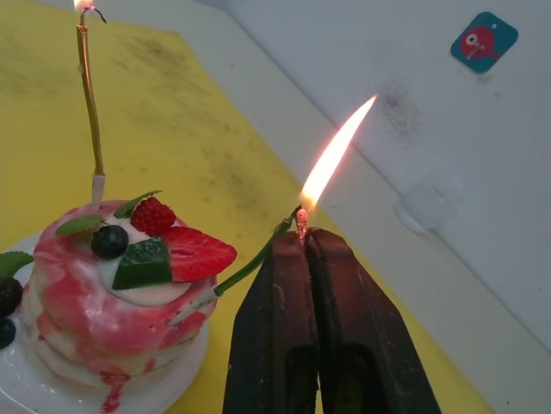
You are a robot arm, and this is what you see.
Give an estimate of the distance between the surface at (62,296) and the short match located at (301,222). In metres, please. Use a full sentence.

Measured in 3D, the distance from the surface at (62,296) to the short match located at (301,222) is 0.100 metres.

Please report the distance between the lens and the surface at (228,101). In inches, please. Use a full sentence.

From where the picture was taken, the surface at (228,101) is about 18.4 inches away.

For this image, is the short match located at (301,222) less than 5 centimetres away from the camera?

No.

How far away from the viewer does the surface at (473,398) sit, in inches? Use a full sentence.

The camera sees the surface at (473,398) at a depth of 13.4 inches.

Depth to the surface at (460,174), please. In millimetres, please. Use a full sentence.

In camera coordinates, the surface at (460,174) has a depth of 567 millimetres.

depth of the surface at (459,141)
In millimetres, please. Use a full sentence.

Looking through the camera, the surface at (459,141) is about 560 millimetres away.

